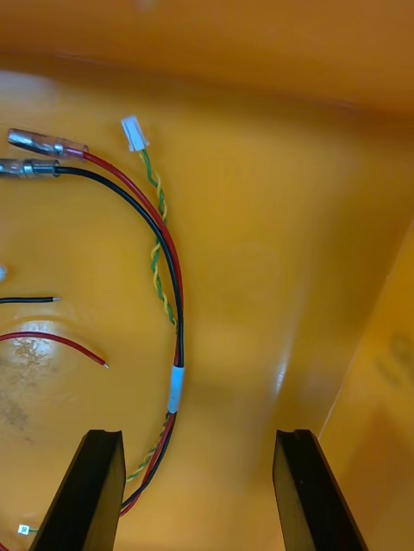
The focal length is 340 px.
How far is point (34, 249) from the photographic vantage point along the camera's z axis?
11.2cm

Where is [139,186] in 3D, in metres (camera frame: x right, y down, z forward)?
(-0.018, -0.027, 0.103)

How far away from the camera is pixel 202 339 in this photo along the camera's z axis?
0.414 feet

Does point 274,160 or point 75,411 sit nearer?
point 274,160

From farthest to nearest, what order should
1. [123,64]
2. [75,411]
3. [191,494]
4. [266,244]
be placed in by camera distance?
[191,494], [75,411], [266,244], [123,64]

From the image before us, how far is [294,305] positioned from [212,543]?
15.1 centimetres

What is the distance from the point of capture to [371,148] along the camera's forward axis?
98 millimetres

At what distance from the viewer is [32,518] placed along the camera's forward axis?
175mm

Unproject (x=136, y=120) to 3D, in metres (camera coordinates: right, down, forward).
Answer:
(-0.017, -0.043, 0.093)

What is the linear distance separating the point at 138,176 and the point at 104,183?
1.0 cm

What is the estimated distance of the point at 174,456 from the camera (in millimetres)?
153

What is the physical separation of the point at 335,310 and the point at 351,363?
25 mm

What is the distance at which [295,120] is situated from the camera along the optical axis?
0.095 meters

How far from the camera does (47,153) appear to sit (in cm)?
9.7

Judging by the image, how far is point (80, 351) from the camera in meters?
0.129

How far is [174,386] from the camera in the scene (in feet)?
0.427

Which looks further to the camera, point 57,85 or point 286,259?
point 286,259

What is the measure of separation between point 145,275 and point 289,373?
0.221 ft

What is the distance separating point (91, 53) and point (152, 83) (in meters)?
0.017

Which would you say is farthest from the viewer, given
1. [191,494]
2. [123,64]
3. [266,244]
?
[191,494]

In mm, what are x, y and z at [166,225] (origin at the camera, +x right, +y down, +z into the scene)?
(-11, -16, 108)

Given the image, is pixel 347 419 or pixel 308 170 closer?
pixel 308 170

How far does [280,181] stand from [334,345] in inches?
2.57
